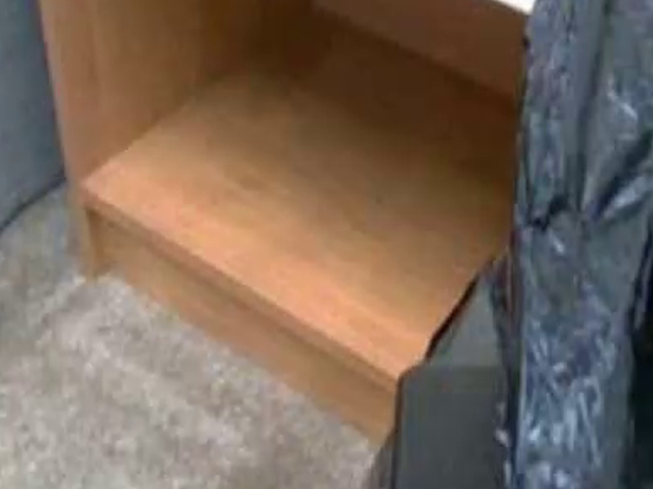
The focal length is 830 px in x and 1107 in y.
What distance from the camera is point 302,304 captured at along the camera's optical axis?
58.2cm

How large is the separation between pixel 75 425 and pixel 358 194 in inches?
9.56

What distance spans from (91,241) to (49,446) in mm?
141

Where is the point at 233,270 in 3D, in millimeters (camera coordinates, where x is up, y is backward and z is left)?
(-15, -603, 63)

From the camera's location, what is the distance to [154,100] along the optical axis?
68.9 cm

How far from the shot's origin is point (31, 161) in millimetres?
712

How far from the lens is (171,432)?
59.5cm

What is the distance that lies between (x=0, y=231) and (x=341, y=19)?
1.125 ft

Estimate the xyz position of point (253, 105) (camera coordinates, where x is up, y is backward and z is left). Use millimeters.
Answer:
(87, -727, 58)

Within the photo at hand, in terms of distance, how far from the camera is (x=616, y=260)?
96 mm

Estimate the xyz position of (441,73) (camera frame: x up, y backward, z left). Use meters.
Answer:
(0.121, -0.783, -0.111)

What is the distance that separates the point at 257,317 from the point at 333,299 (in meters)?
0.064

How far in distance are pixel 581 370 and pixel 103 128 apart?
0.601m

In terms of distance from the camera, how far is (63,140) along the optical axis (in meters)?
0.640

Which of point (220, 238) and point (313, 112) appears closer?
point (220, 238)

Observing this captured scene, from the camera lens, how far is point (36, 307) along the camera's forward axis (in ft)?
2.186

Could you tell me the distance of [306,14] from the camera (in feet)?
2.736

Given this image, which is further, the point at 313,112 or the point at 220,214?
the point at 313,112

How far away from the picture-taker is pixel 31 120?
0.699m

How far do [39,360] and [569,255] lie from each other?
58.9 cm
